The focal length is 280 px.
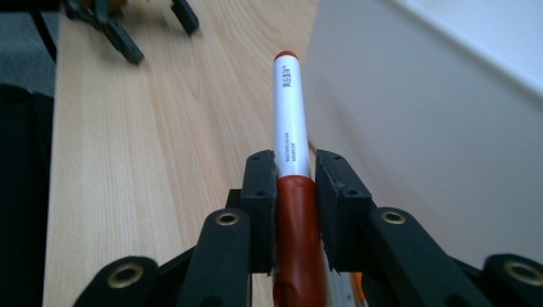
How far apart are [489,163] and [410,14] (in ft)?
0.243

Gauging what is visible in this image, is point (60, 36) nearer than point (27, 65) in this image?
Yes

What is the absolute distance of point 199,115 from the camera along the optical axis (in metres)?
0.266

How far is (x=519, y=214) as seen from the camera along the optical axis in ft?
0.389

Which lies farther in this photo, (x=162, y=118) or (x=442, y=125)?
(x=162, y=118)

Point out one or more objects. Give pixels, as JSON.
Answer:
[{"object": "red-capped white marker", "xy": [291, 128]}]

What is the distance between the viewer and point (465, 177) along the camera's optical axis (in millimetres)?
133

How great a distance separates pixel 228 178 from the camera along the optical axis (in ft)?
0.755

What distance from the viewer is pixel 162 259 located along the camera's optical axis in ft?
0.611

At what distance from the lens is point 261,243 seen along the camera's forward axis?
0.077 meters

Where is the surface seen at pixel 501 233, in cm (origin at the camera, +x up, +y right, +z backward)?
(-3.7, 10.8, -12.9)

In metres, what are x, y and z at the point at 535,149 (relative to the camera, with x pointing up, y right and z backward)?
(0.002, 0.100, -0.104)

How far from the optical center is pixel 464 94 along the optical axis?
4.60 inches

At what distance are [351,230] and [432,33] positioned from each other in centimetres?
9.6

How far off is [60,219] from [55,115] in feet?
0.342

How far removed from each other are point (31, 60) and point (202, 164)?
56.08 inches

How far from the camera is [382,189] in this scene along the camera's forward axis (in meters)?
0.190

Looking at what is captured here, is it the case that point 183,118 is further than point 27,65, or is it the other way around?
point 27,65
